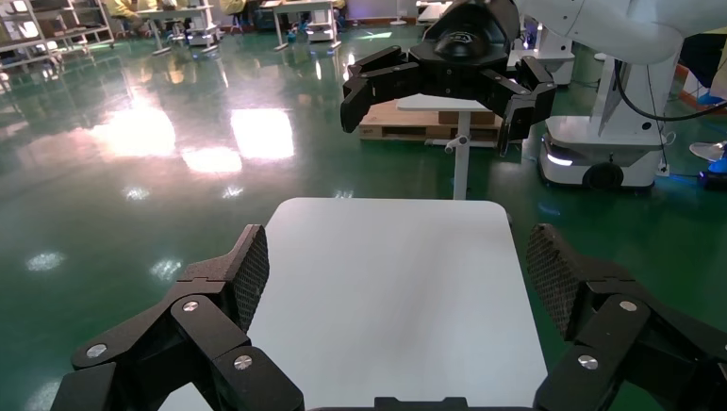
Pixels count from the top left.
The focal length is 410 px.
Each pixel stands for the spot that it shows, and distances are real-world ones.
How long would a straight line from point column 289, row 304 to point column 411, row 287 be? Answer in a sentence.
The real-world distance between point column 289, row 304 and point column 411, row 287 is approximately 21.0 centimeters.
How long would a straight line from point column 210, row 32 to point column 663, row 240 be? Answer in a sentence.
The real-world distance between point column 210, row 32 and point column 663, row 240 is approximately 536.4 centimeters.
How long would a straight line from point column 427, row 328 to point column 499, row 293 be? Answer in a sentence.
The real-world distance between point column 427, row 328 and point column 499, row 293 is approximately 15.7 centimeters.
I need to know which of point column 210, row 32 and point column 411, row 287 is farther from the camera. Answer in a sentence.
Seen from the camera, of point column 210, row 32 and point column 411, row 287 the further one is point column 210, row 32.
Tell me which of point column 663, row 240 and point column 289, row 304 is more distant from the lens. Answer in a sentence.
Out of point column 663, row 240 and point column 289, row 304, the one further from the camera is point column 663, row 240.
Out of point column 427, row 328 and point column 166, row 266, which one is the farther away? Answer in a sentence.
Seen from the camera, of point column 427, row 328 and point column 166, row 266 the further one is point column 166, row 266.
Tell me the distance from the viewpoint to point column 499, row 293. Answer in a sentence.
The distance from the camera to point column 499, row 293 is 71.2 centimeters.
